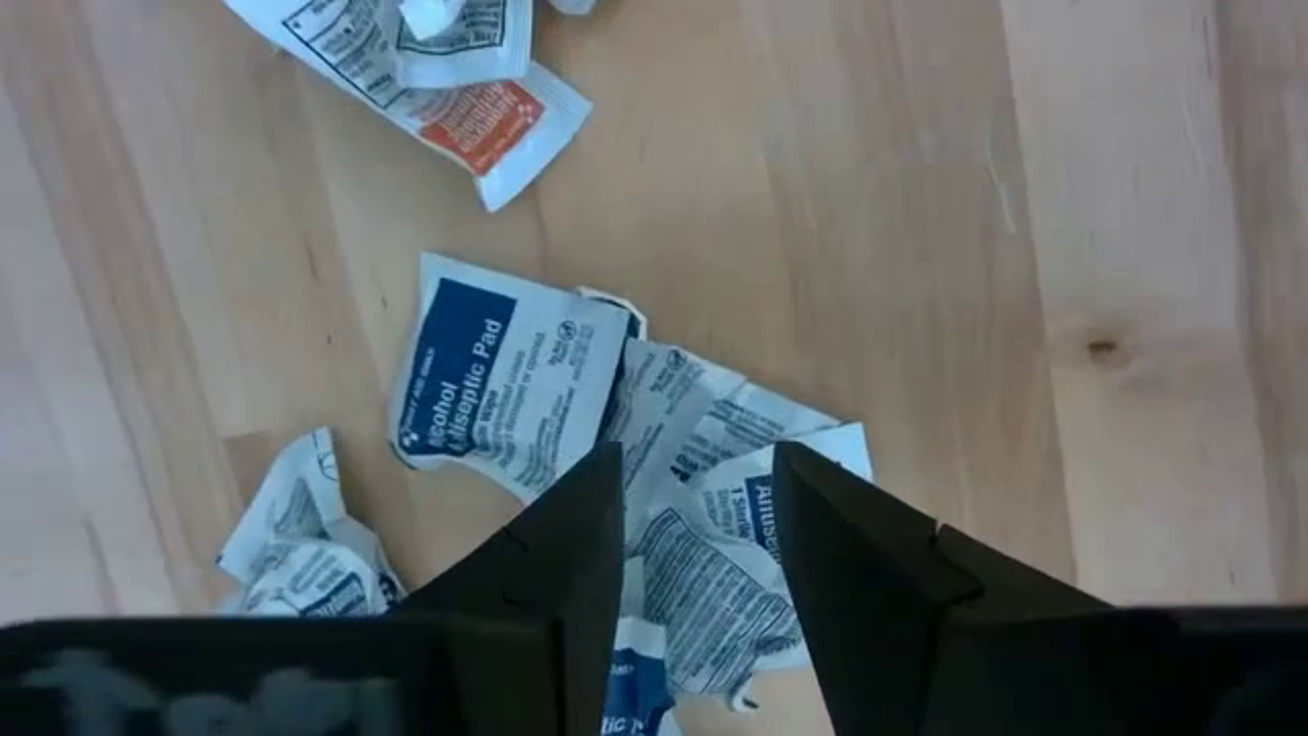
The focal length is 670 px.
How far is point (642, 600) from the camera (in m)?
0.129
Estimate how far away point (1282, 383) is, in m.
0.115
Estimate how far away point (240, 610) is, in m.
0.162
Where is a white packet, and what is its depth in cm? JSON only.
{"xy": [516, 346], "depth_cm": 12.9}
